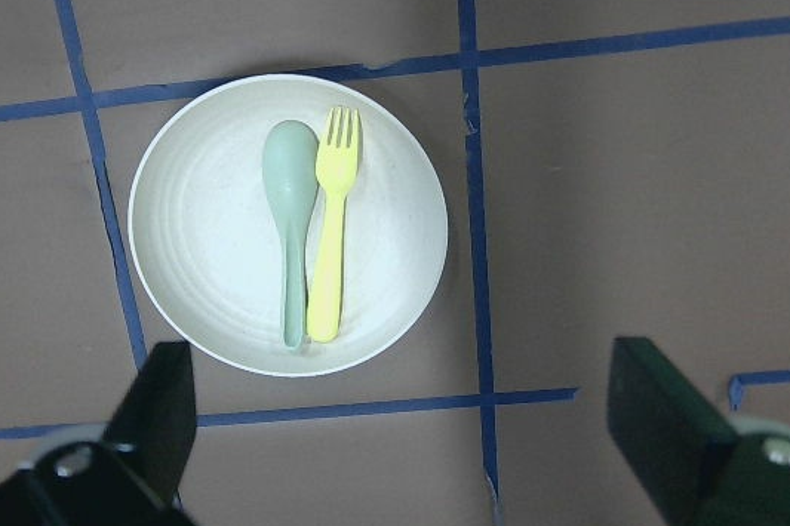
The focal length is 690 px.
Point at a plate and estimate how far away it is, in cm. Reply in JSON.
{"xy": [200, 227], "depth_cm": 45.8}
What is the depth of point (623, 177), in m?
0.438
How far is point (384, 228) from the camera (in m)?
0.453
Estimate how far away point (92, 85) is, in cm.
43.4
